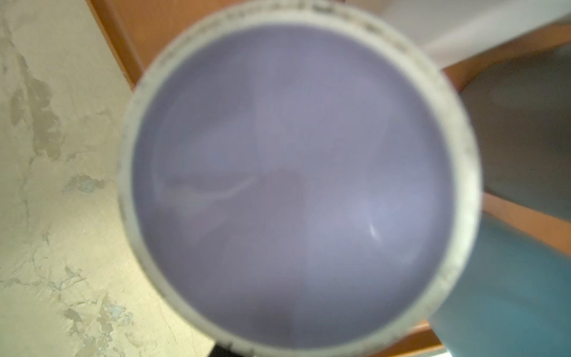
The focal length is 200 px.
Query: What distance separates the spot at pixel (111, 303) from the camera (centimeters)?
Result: 19.6 cm
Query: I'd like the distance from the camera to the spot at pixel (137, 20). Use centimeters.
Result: 13.4 cm
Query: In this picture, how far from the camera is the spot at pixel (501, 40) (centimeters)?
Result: 7.4 cm
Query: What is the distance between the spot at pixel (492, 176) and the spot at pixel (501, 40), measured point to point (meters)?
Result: 0.065 m
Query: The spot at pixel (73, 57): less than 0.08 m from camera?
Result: nope
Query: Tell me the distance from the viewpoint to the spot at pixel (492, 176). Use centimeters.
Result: 10.6 cm
